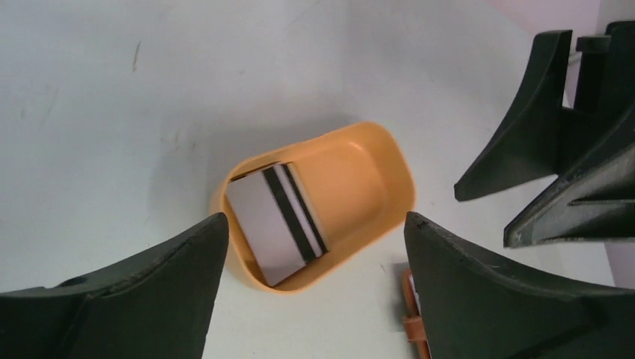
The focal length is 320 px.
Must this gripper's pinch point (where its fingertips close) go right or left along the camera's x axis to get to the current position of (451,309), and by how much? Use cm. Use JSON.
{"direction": "right", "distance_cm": 4.2}

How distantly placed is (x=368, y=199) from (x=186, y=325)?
245 mm

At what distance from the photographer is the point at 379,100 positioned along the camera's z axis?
0.375 metres

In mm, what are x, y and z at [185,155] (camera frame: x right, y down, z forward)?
(-101, -19, 243)

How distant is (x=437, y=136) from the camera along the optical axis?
1.375 ft

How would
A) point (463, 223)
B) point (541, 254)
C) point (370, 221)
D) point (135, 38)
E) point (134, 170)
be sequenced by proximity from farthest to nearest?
1. point (541, 254)
2. point (463, 223)
3. point (370, 221)
4. point (135, 38)
5. point (134, 170)

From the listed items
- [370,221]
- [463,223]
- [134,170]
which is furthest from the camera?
[463,223]

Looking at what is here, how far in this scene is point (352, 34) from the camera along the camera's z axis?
377mm

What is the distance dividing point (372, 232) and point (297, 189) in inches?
3.30

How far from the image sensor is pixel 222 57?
0.912 feet

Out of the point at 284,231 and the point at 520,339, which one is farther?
the point at 284,231

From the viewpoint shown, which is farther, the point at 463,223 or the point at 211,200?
the point at 463,223

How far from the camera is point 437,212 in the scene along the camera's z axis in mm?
382

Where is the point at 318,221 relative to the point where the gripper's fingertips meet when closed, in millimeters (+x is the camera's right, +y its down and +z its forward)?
(1, 18, 134)

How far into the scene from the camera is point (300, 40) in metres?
0.330

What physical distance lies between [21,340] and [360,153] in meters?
0.304

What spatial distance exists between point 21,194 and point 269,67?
0.680ft

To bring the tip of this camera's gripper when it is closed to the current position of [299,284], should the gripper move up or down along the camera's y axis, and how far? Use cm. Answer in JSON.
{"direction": "down", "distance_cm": 5.7}

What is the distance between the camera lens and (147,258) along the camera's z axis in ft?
0.298

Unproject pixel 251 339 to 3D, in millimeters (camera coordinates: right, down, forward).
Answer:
(-50, 117, 237)

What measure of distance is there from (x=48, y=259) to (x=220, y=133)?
0.138 metres

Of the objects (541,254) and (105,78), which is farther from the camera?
(541,254)

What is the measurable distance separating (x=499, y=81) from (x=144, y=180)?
0.574 m

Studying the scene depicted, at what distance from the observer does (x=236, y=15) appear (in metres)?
0.295

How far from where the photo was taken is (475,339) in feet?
0.271

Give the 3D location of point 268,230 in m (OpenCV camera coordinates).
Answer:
(-0.039, 0.039, 0.251)

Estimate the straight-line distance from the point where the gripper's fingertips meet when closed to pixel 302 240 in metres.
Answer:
0.120
